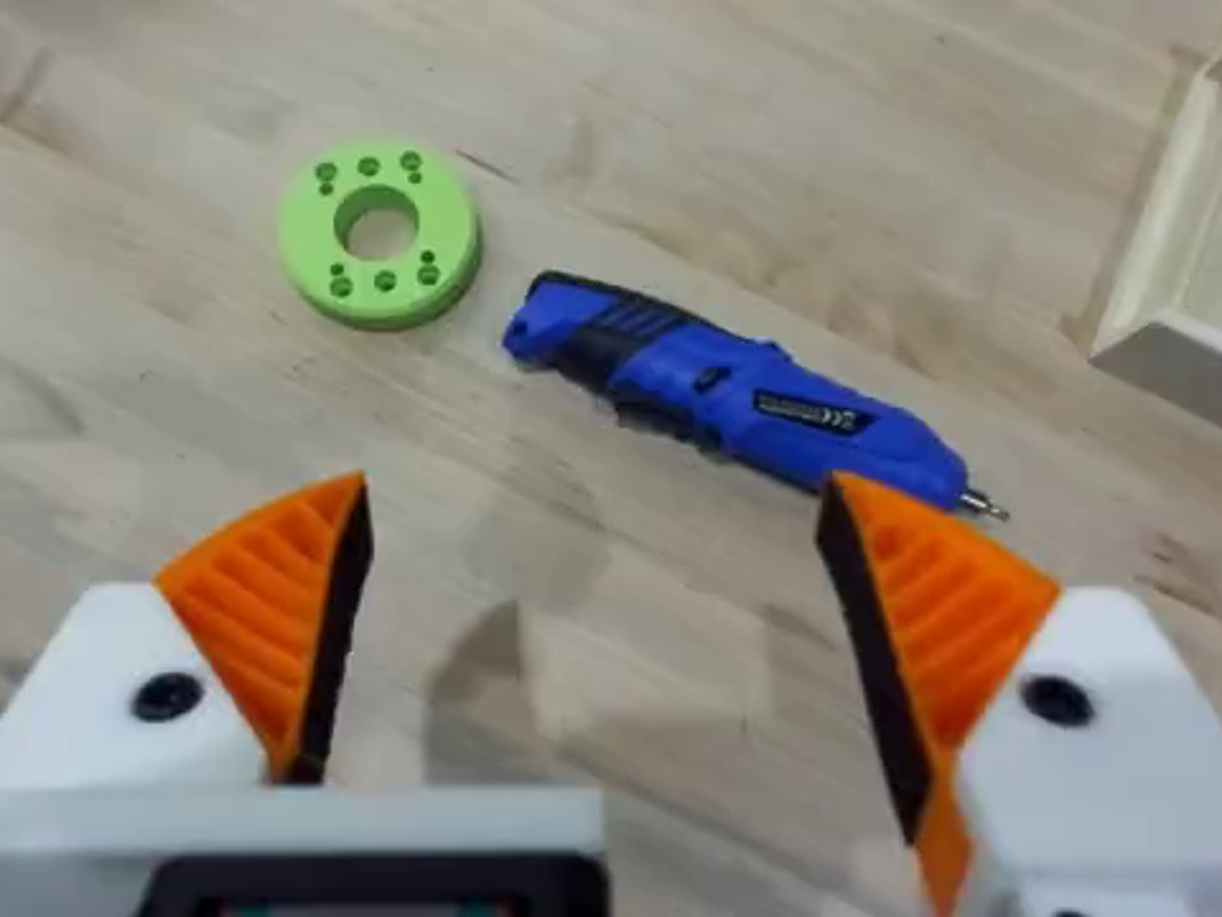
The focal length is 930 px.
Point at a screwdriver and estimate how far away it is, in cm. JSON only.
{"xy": [731, 403], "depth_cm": 38.6}
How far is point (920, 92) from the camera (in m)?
0.478
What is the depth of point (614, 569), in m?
0.405
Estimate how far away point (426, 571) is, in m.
0.400
